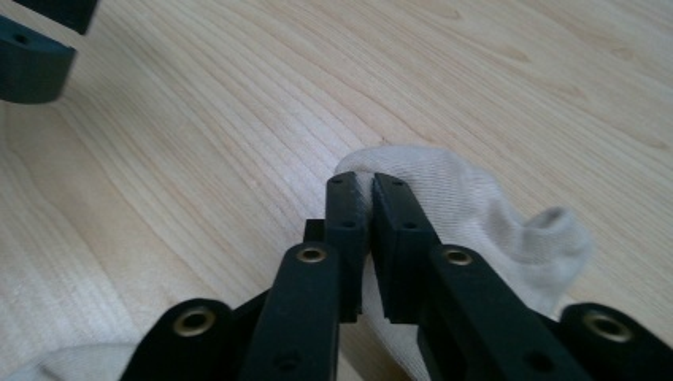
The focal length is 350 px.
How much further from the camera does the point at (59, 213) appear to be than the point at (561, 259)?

Approximately 1.2 inches

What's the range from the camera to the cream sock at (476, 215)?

Approximately 4.4 inches

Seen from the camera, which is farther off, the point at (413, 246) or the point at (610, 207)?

The point at (610, 207)

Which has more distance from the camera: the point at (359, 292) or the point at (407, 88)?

The point at (407, 88)

